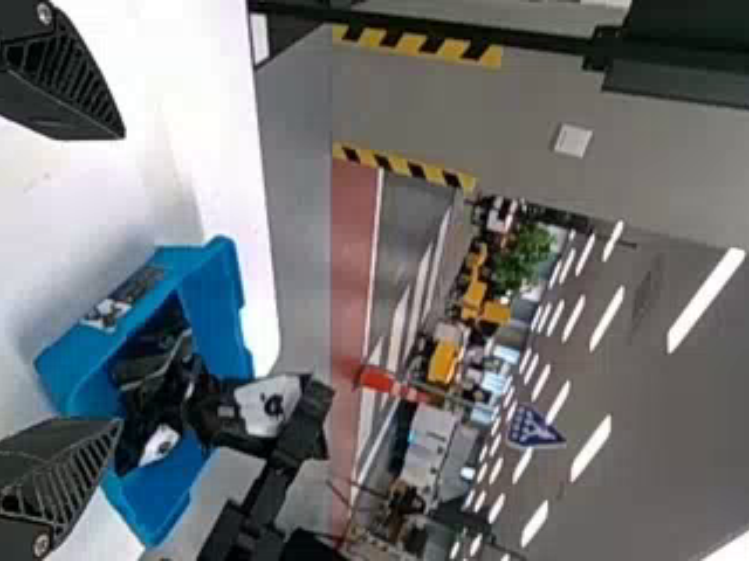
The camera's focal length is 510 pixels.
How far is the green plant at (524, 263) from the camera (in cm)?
1117.8
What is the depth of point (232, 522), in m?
0.407
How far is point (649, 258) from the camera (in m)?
5.869
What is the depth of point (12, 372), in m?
0.420
